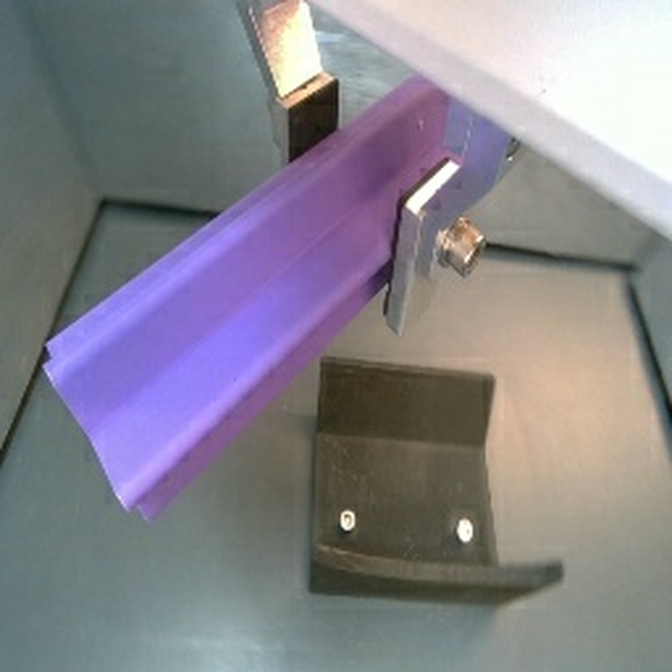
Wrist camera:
how far away is the fixture @ (408,500) from the camera in this shot
Measure in centimeters.
=> 27.1 centimeters
Need to know the nearer one: point (124,74) or point (297,597).
=> point (297,597)
Point (216,271) is how far from the camera, in centimeters?
=> 11.0 centimeters
For this image, determine the depth of point (460,166). Measure in centimeters.
=> 10.9 centimeters
How far away from the viewer does point (489,93) sit, in centimeters?
=> 6.5 centimeters
What depth would a depth sensor at the camera report for point (38,563), in centimeters?
=> 24.6 centimeters
I'd like the distance from the camera to point (66,581). Measure in centimeters.
=> 24.3 centimeters
